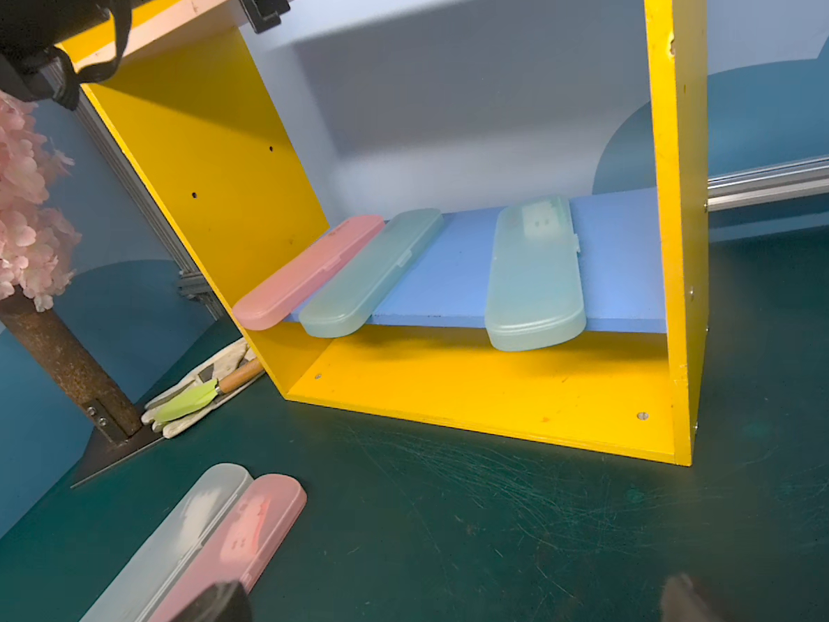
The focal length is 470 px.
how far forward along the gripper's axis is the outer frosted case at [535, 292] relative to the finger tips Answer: 293 millimetres
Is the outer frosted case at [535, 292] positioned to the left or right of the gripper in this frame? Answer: right
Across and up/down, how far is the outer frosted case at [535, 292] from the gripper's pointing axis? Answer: right 65 millimetres, down 46 millimetres
